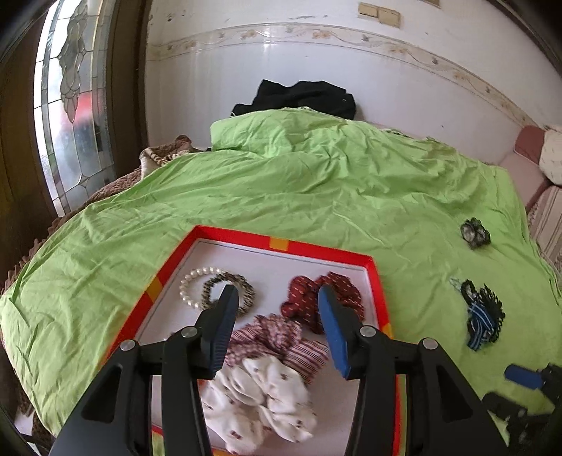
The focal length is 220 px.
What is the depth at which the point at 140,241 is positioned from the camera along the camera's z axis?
0.29 m

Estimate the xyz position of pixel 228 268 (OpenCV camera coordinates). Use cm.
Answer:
(-6.7, 4.4, 27.9)

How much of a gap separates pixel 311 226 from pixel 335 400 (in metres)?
0.29

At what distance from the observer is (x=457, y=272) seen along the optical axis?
0.31 m

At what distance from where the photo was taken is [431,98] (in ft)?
1.89

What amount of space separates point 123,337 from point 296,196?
411 mm

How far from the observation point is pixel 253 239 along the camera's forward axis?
30.8 cm

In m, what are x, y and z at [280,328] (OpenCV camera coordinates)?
(0.001, 0.085, 0.184)

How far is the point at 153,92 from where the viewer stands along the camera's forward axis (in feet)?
2.56

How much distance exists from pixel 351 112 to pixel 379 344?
2.473 feet

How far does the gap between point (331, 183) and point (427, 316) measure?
0.39 metres

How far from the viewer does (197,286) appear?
0.805 ft

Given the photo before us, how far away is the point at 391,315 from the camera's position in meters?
0.24

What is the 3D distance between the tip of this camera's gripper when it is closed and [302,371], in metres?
0.09

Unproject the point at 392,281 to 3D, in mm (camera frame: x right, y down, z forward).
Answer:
(175, 72, 296)

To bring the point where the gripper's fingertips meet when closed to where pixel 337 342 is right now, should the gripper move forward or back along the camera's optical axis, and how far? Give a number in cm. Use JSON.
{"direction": "back", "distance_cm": 5.5}

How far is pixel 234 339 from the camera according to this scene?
169 mm

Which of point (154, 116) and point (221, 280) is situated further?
point (154, 116)

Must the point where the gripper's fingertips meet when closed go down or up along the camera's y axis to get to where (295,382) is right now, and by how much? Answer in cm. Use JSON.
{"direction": "down", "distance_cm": 6.6}

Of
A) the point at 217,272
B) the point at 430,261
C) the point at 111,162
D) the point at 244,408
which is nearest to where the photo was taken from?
the point at 244,408

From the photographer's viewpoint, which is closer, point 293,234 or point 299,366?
point 299,366

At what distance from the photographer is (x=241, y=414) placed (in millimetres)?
118

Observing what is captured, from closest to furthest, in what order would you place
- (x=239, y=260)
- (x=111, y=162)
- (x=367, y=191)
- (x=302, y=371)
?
(x=302, y=371) < (x=239, y=260) < (x=367, y=191) < (x=111, y=162)

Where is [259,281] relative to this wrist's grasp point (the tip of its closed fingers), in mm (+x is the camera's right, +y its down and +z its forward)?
(-25, 24, 135)

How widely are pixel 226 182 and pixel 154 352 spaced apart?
17.22 inches

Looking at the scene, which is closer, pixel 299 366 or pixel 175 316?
pixel 299 366

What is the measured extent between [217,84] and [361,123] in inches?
25.75
